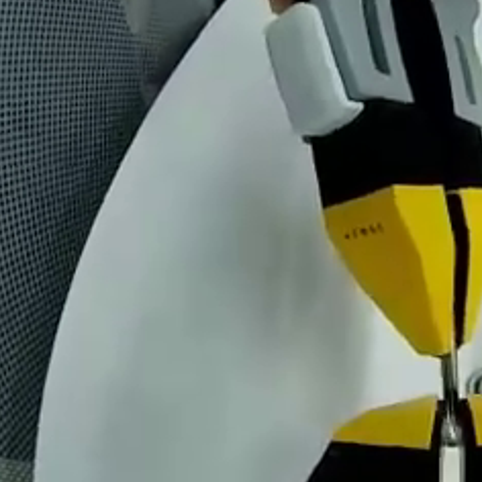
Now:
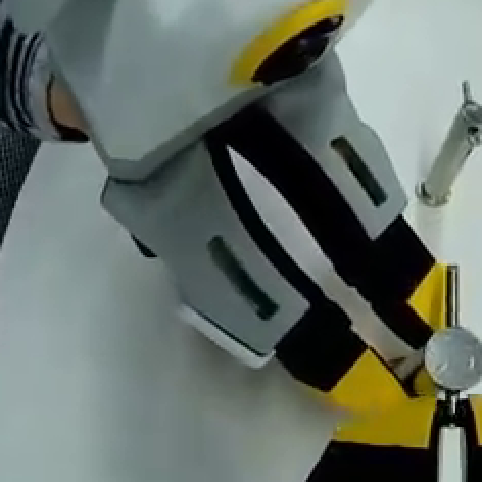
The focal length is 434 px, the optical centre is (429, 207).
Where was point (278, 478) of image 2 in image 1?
hidden
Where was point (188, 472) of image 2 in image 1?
[296, 456]
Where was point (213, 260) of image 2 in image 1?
moved
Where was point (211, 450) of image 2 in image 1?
[320, 436]
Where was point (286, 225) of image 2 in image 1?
hidden
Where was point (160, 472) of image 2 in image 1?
[267, 456]
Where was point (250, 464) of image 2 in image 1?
hidden
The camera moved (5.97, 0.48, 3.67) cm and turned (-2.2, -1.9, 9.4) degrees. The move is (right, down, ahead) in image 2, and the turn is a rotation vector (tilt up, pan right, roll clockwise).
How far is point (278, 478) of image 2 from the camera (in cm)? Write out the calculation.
Match in image 1: hidden, so can't triangulate
Depth by eye ~ 13.6 cm
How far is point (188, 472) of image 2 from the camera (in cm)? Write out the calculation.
Match in image 1: (296, 456)
Lens distortion: too large to triangulate
Depth by eye ~ 12.6 cm
